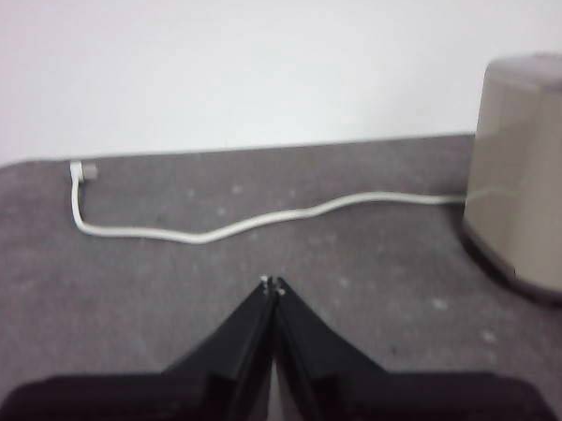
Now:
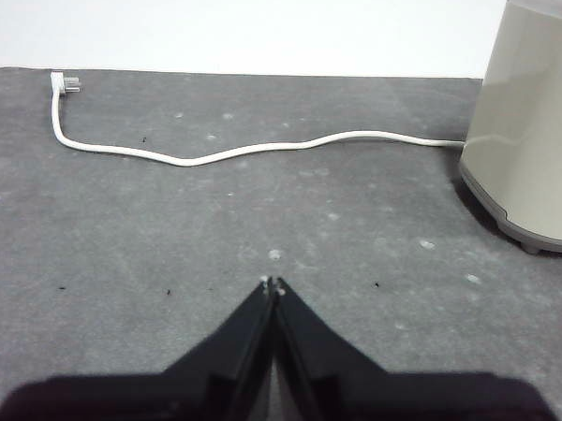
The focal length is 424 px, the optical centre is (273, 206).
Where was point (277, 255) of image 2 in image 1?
hidden
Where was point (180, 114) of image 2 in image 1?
[191, 192]
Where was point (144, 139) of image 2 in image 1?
[159, 218]
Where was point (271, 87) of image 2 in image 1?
[276, 158]
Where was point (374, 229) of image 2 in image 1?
[385, 293]
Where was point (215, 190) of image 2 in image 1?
[228, 264]
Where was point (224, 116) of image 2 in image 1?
[233, 190]
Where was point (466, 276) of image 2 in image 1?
[482, 335]
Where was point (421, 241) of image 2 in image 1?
[434, 302]
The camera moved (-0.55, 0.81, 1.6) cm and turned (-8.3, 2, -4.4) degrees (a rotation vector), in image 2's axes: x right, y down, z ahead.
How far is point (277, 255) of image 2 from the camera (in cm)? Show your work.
Same point in image 1: hidden, so can't triangulate
Estimated depth ≈ 32.8 cm
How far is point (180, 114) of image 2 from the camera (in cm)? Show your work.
Same point in image 1: (191, 192)
Lens distortion: small
With the camera's turn undone = (191, 192) rotated by (8.3, -2, 4.4) degrees = (178, 122)
Parallax in y = 122 − 114 = 8 px, too small to triangulate
Estimated depth ≈ 56.3 cm
